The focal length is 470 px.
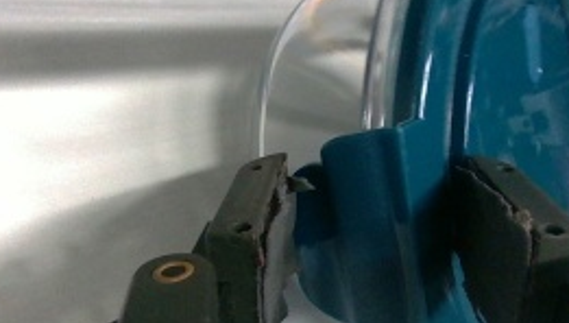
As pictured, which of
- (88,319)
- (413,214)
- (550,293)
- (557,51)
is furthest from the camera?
(557,51)

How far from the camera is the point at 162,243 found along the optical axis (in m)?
0.138

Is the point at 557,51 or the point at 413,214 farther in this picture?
the point at 557,51

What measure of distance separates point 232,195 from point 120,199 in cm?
5.9

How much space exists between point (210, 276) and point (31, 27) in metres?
0.118

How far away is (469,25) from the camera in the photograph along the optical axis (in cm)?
10.7

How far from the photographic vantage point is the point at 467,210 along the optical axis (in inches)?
3.70

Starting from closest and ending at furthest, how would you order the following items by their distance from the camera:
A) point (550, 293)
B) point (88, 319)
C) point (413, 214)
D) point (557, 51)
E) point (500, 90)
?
point (550, 293) < point (413, 214) < point (88, 319) < point (500, 90) < point (557, 51)

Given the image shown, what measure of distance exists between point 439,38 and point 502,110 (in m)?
0.064

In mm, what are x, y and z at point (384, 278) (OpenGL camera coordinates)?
(21, -24, -96)

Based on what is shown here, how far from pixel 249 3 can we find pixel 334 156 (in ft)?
0.475

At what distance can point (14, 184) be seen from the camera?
12.5 centimetres

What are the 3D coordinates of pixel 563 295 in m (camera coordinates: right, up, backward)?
(0.044, -0.021, -0.070)

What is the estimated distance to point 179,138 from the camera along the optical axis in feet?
0.524

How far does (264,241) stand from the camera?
7.9 centimetres

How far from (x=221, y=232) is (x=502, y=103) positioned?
0.110 m

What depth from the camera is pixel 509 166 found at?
94mm

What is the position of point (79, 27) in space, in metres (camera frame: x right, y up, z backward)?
(-0.065, 0.043, -0.161)

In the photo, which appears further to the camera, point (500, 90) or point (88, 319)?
point (500, 90)

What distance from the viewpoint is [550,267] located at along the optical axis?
69 mm

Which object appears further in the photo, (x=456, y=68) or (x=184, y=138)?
(x=184, y=138)

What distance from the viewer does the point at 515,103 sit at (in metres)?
0.155

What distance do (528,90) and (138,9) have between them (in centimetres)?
14.3
